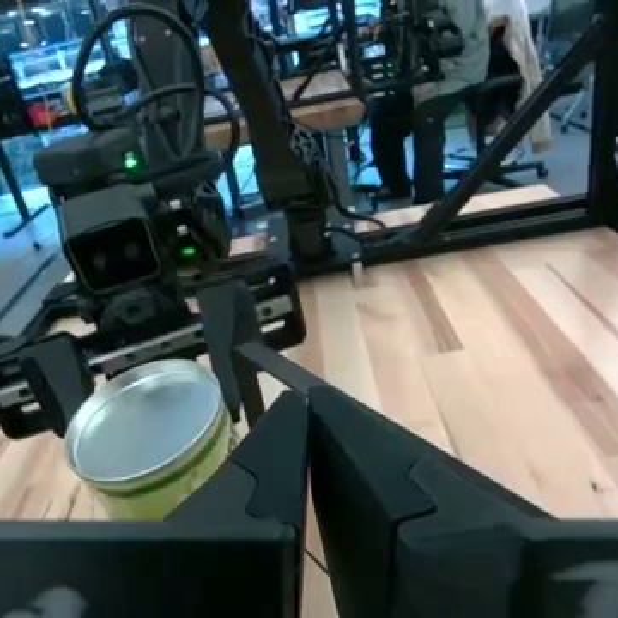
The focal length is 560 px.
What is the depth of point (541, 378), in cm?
46.2
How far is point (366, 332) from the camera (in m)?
0.58
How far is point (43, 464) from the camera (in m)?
0.50
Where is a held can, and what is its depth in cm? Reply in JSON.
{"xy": [151, 440], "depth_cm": 21.9}
